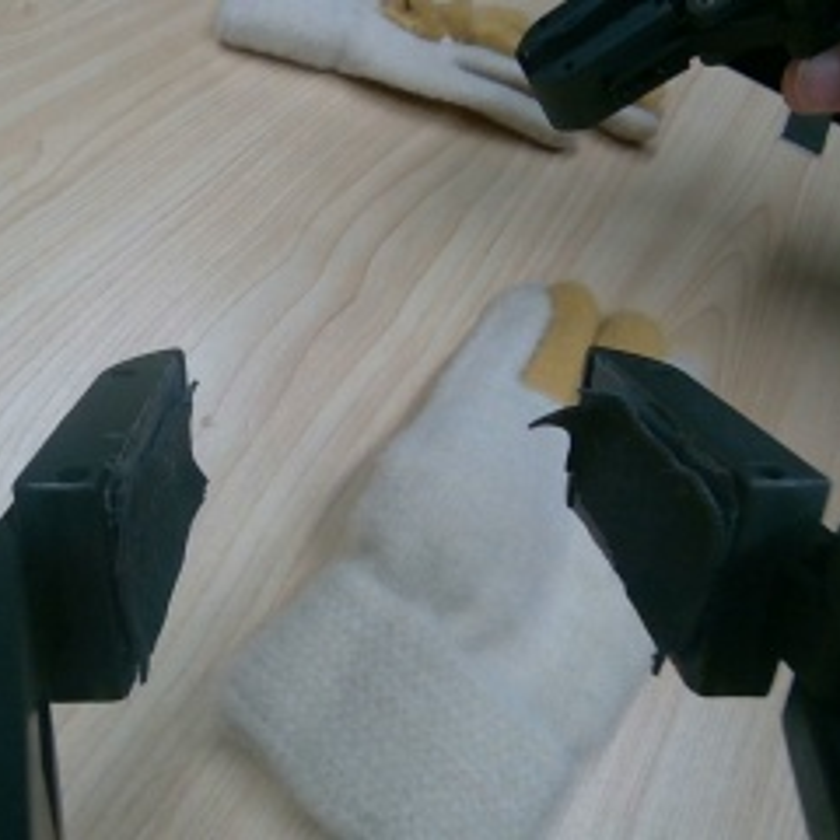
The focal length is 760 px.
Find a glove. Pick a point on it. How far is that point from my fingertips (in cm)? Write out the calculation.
Where the fingertips would meet: at (400, 433), depth: about 11.2 cm
Glove: at (432, 687), depth: about 18.1 cm
Ahead = object depth - fingertip depth = 18.1 - 11.2 = 6.9 cm
Right of the fingertips: about 1.4 cm
Down from the fingertips: about 6.2 cm
Straight-line distance = sqrt(ahead^2 + right^2 + down^2) = sqrt(6.9^2 + 1.4^2 + 6.2^2) = 9.4 cm
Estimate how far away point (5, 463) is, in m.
0.205
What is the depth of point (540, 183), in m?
0.315
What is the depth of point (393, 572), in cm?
18.9
